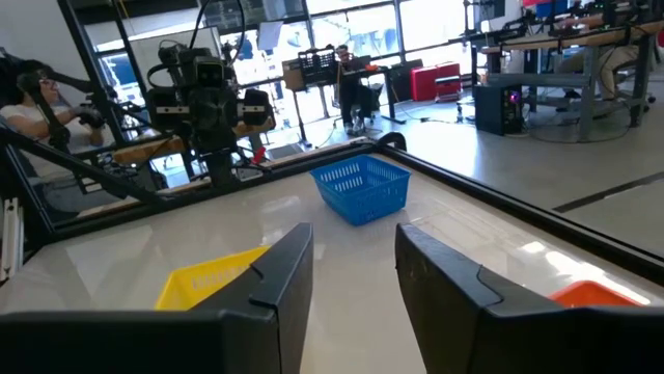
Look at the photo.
point (377, 350)-point (630, 88) closer to camera ... Point (377, 350).
camera depth of point (476, 166) ... 104 in.
point (253, 313) camera range ... 2 in.
nearer the camera, point (308, 346) or point (340, 187) ... Point (308, 346).
point (187, 55) camera distance ... 22 in.
